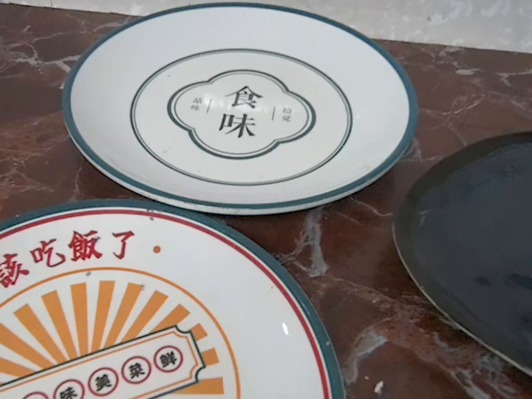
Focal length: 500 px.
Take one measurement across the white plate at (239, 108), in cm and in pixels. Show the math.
Physical span ~ 19.5 cm
Opposite edges: (64, 108), (417, 108)
Span in the image = 417 - 64 = 353 px
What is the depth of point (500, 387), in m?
0.195
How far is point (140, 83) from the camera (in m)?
0.320
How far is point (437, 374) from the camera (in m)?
0.198
